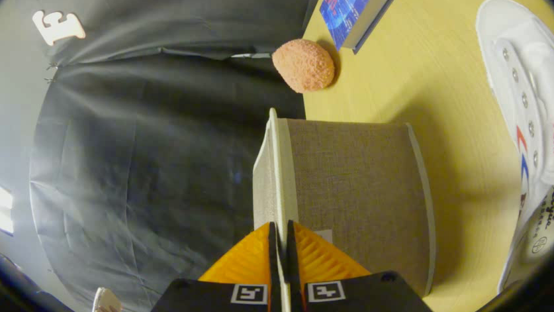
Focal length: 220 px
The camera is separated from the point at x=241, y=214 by 63.7 cm.
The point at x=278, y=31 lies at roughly 64.4 cm from the camera.
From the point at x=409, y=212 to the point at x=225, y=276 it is 17.3 cm.
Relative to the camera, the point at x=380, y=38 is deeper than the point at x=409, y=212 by 8.0 cm.
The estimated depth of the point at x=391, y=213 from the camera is 16.9 cm.
